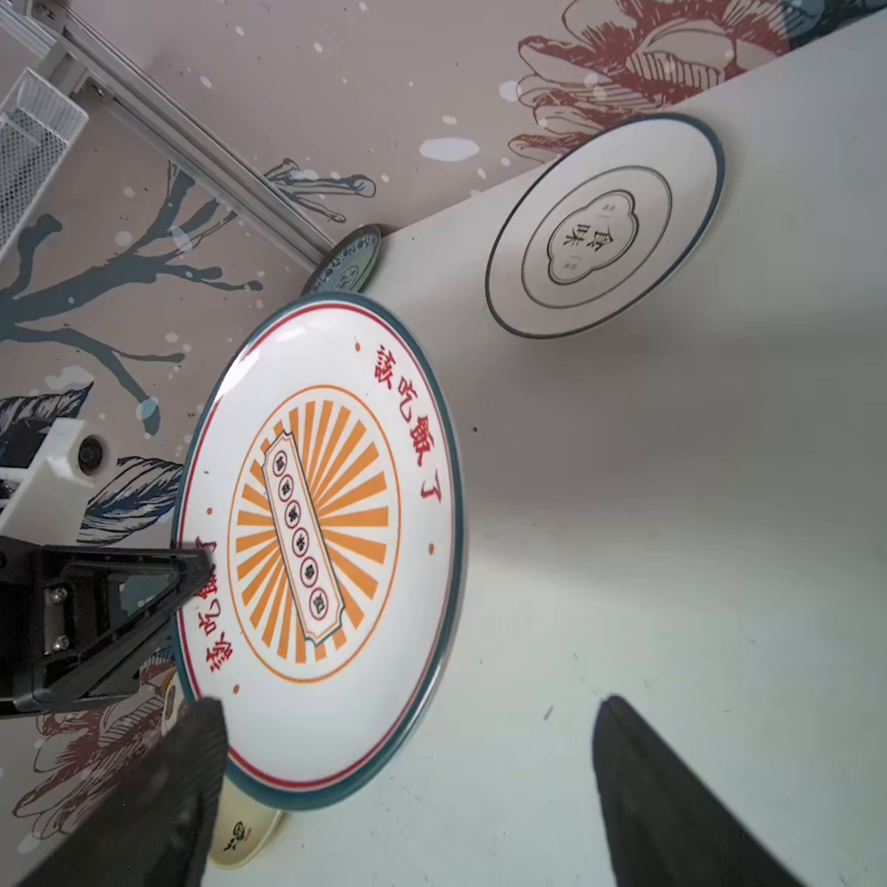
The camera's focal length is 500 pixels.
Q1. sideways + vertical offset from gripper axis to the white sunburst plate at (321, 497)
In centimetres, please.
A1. Left 3.4 cm, then down 2.3 cm.

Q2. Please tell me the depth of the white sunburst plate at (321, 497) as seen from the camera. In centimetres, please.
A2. 20.0 cm.

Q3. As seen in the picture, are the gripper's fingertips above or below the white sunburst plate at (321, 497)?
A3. Below.

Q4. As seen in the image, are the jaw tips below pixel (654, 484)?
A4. Yes.

